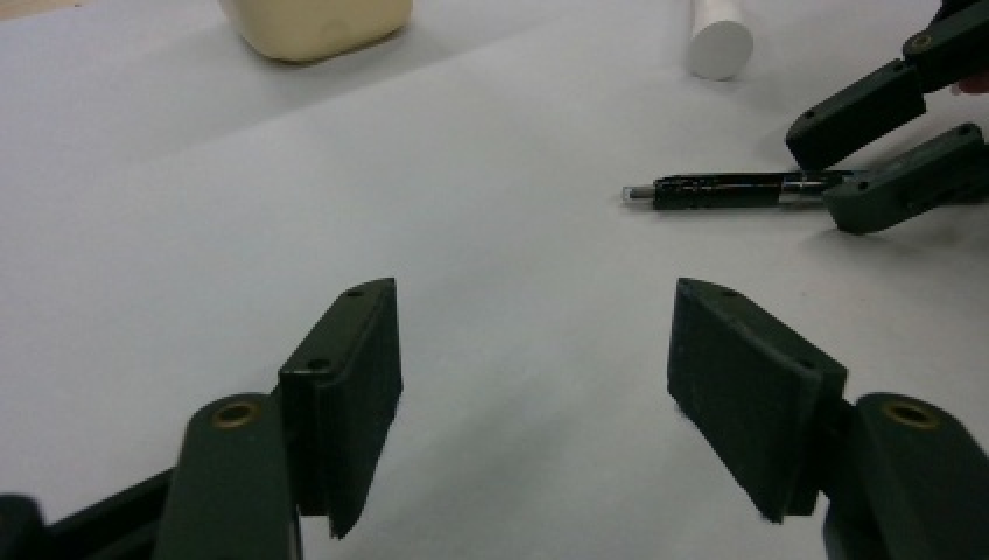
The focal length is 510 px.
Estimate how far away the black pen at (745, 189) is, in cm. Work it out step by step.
True size ≈ 7.3 cm
Edge pixels: (623, 193), (828, 187)
Size in the image = sqrt((828 - 623)^2 + (193 - 187)^2) = 205 px
Distance = focal length * true size / size in the image = 510 * 7.3 / 205 = 18.2 cm
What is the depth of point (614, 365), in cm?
14.5
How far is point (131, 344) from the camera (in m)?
0.147
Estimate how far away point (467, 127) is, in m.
0.214
